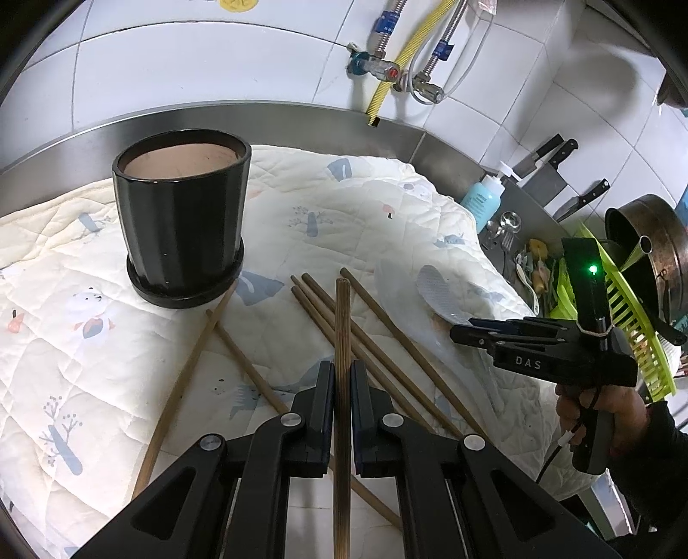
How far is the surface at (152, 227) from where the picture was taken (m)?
The surface at (152, 227) sits about 0.127 metres away.

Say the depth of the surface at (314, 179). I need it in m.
Maybe 0.357 metres.

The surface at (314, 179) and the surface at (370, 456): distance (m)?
I get 0.366 metres.

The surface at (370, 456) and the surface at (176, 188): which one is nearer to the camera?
The surface at (370, 456), it seems.

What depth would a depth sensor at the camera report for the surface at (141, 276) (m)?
Estimated at 0.163 metres.

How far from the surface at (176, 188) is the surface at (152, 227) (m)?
Estimated: 0.033 metres.

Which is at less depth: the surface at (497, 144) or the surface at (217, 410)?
The surface at (217, 410) is closer.

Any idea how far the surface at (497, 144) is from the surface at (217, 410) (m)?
I get 0.671 metres.

